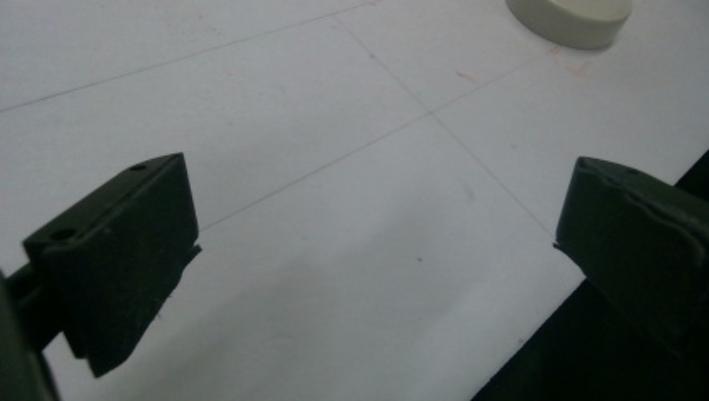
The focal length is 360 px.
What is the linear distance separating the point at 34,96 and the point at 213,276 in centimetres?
11.7

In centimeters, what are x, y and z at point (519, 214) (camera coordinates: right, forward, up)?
(7.7, 17.0, -0.6)

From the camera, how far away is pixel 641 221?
6.1cm

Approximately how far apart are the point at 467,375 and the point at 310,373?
5.6 cm

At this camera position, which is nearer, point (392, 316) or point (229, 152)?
point (392, 316)

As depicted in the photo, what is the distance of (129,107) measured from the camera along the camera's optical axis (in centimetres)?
16.2

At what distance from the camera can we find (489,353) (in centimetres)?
13.4

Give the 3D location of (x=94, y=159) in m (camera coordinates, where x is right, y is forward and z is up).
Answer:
(-0.106, 0.146, 0.017)

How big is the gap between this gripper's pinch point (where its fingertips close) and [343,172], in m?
0.058

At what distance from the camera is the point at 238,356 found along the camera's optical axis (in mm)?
119

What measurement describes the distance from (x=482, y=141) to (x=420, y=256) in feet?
0.257

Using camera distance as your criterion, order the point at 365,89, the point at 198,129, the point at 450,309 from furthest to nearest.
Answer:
the point at 365,89
the point at 198,129
the point at 450,309

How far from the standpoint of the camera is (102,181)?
14.2cm

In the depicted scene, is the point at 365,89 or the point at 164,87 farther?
the point at 365,89

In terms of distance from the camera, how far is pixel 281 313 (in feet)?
0.422

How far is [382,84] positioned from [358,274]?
4.30 inches

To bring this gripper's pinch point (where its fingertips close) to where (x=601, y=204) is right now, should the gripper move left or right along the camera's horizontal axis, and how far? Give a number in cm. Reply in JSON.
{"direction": "right", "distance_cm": 4.2}

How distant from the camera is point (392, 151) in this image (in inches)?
6.90

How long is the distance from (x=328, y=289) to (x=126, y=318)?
0.080m

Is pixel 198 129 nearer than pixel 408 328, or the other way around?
pixel 408 328

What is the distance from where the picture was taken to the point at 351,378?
122 millimetres

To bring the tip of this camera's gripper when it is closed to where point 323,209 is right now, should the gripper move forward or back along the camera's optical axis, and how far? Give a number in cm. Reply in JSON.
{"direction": "forward", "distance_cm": 4.5}

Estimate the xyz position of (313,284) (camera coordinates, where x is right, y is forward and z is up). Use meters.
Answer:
(-0.015, 0.136, -0.031)

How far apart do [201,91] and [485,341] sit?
16.7cm

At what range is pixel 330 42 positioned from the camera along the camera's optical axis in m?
0.208

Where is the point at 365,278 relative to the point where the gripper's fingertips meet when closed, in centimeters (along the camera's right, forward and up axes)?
(-0.1, 3.3, -3.5)

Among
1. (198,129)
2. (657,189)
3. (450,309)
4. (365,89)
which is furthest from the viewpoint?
(365,89)
